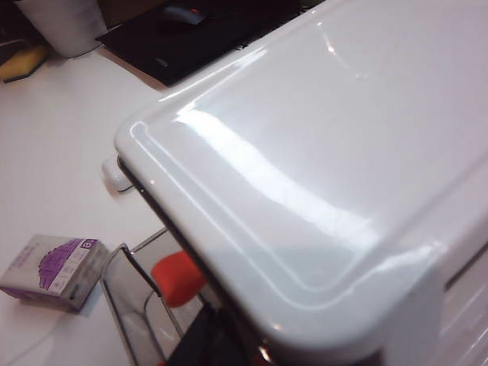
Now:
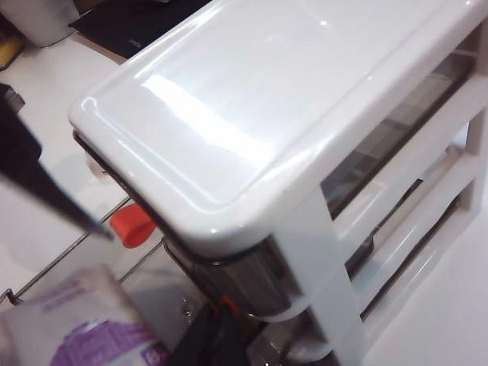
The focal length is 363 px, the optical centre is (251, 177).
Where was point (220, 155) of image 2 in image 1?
[303, 222]
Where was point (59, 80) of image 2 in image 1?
[82, 93]
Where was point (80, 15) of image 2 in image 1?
[108, 29]
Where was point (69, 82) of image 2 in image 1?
[92, 96]
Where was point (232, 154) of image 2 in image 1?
[319, 223]
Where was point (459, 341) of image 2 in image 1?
out of view
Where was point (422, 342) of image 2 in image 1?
out of view
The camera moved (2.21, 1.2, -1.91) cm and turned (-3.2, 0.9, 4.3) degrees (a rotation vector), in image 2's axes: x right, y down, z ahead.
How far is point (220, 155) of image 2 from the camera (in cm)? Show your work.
Match in image 1: (303, 222)
Lens distortion: small
Without the rotation = (303, 222) rotated by (3.2, -0.9, -4.3) degrees = (299, 198)
Parallax in x = 299 - 220 = 79 px
Pixels from centre = 299 - 251 = 48 px
Depth = (focal length * move right - pixels from centre * move ahead) / parallax = (363 * 2.21 - 48 * (-1.91)) / 79 = (802.23 - (-91.68)) / 79 = 893.91 / 79 = 11.3 cm
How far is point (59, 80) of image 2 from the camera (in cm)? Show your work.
Match in image 1: (82, 93)
Lens distortion: small
Without the rotation = (82, 93) rotated by (3.2, -0.9, -4.3) degrees = (66, 84)
Parallax in x = 66 - 59 = 7 px, too small to triangulate
Depth: about 64.3 cm
